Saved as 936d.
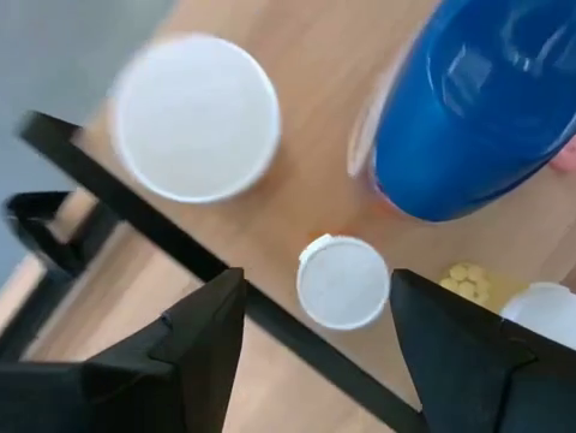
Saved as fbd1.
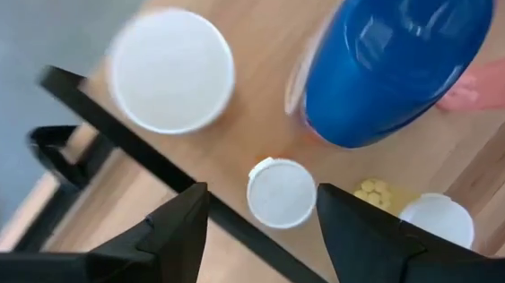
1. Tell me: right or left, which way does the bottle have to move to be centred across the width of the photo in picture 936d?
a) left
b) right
a
